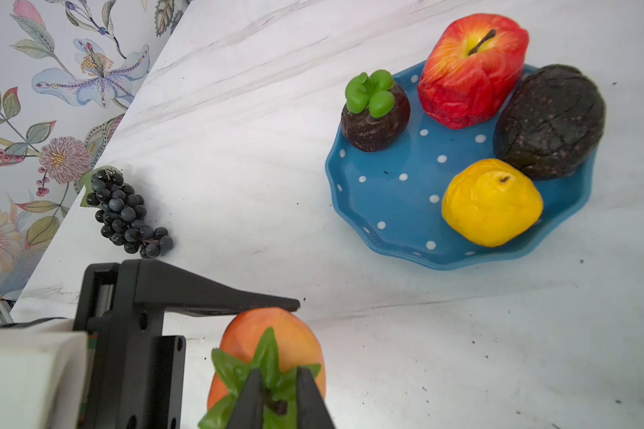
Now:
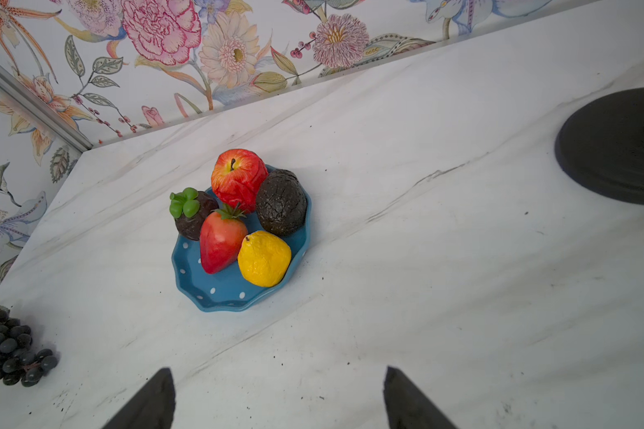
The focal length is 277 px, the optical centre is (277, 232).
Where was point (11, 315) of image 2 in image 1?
[125, 181]
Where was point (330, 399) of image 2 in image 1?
out of view
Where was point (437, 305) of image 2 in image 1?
out of view
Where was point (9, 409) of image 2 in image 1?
hidden
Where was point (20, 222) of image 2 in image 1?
[125, 77]
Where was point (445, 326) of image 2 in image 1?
out of view
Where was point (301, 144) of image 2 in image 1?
[558, 30]
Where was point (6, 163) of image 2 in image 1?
out of view
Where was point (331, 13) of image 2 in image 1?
out of view
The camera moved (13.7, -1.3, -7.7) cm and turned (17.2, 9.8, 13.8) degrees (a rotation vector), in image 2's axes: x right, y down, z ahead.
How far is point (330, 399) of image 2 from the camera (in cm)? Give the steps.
Match in image 1: out of view, so can't triangulate
Estimated depth ≈ 24.4 cm
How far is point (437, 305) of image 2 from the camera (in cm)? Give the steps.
Match in image 1: out of view, so can't triangulate
Estimated depth ≈ 24.6 cm
